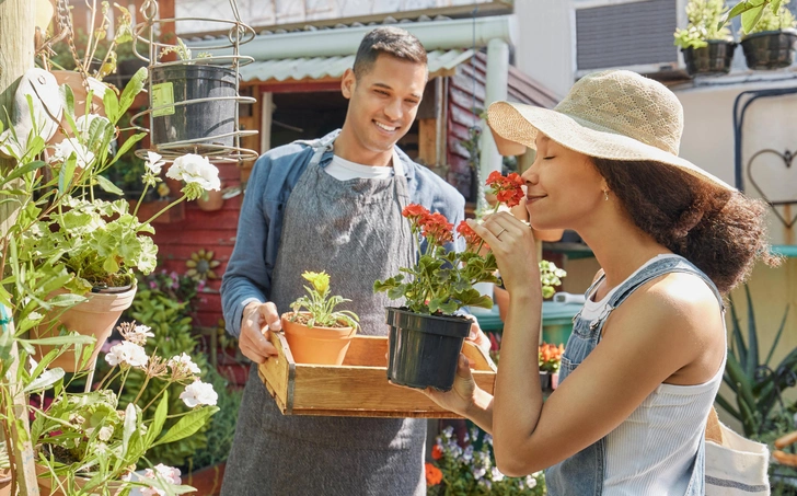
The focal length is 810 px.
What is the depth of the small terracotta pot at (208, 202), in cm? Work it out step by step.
Opposite edges: (196, 201), (224, 201)
Physical size ≈ 20.0 cm
Apparent size = 224 − 196 = 28 px
Distance = focal length × physical size ÷ apparent size = 810 × 20.0 ÷ 28 = 578.6 cm
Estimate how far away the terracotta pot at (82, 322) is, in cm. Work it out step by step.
Opposite edges: (35, 355), (136, 290)
Physical size ≈ 21.0 cm
Apparent size = √((136 − 35)² + (355 − 290)²) = 120 px
Distance = focal length × physical size ÷ apparent size = 810 × 21.0 ÷ 120 = 141.8 cm
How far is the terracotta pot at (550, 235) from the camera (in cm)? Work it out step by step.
Opposite edges: (533, 234), (563, 233)
Physical size ≈ 13.4 cm
Apparent size = √((563 − 533)² + (234 − 233)²) = 30 px
Distance = focal length × physical size ÷ apparent size = 810 × 13.4 ÷ 30 = 361.8 cm
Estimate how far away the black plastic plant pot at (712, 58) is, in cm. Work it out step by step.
Opposite edges: (680, 51), (736, 47)
Physical size ≈ 32.9 cm
Apparent size = √((736 − 680)² + (51 − 47)²) = 56 px
Distance = focal length × physical size ÷ apparent size = 810 × 32.9 ÷ 56 = 475.9 cm
